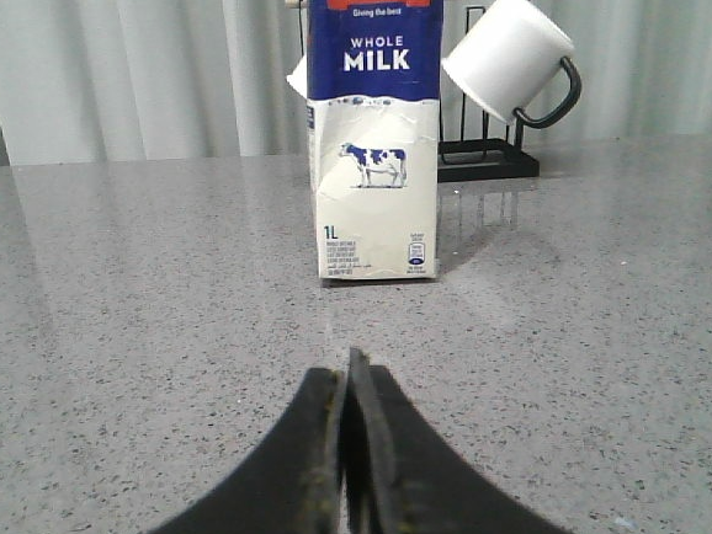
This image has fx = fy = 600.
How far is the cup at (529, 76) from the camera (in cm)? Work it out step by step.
True span ≈ 11.4 cm
Endpoints: (473, 27), (569, 110)
Span in pixels = sqrt((569 - 473)^2 + (110 - 27)^2) = 127 px
Depth = focal length * true span / span in pixels = 600 * 11.4 / 127 = 53.9 cm
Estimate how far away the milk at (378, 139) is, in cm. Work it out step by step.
True span ≈ 7.2 cm
Endpoints: (309, 139), (436, 139)
Span in pixels = 436 - 309 = 127 px
Depth = focal length * true span / span in pixels = 600 * 7.2 / 127 = 34.0 cm
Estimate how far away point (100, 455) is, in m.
0.243
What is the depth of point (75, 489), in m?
0.227
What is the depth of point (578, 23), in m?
0.733
